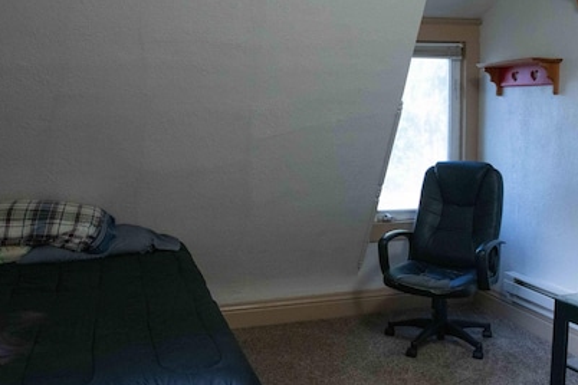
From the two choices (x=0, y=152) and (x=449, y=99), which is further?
(x=449, y=99)

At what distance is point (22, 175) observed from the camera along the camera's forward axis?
10.2 ft

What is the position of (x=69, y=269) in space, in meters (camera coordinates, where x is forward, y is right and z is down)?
(2.78, -1.01, 0.36)

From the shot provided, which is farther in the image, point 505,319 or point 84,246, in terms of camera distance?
point 505,319

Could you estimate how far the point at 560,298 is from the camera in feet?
9.03

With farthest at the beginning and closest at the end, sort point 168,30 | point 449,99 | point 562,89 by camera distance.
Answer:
point 449,99, point 562,89, point 168,30

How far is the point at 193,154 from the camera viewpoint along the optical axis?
10.6ft

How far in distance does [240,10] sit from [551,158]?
205cm

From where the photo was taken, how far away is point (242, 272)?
388 centimetres

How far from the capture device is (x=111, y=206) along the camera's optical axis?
3.34 m

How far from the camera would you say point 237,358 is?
5.96ft

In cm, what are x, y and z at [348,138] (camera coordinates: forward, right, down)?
(340, 34, -31)

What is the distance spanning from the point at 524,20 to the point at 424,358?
2.12 m

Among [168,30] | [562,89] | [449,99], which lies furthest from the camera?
[449,99]

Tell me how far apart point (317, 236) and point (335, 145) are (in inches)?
28.2

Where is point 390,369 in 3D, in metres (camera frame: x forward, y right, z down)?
(3.28, 0.55, 0.97)

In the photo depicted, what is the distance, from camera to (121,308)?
2.26 meters

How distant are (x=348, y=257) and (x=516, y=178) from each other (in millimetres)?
1204

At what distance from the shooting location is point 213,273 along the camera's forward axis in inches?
151

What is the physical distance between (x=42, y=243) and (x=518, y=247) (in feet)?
9.31

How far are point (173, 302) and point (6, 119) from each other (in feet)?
4.34

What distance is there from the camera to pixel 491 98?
405 cm
